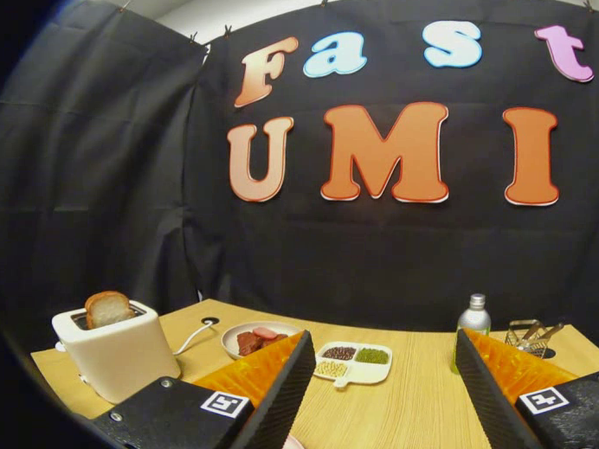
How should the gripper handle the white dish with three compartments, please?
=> Keep it level and move it slowly so that the contents don't spill or mix.
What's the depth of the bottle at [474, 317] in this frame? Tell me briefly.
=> 38.5 cm from the camera.
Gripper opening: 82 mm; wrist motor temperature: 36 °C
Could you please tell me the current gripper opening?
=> 82 mm
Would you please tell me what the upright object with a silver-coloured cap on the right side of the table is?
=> It is a bottle.
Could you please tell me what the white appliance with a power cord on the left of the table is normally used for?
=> Toasting bread
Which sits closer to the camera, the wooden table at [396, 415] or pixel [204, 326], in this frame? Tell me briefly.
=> The wooden table at [396, 415] is closest.
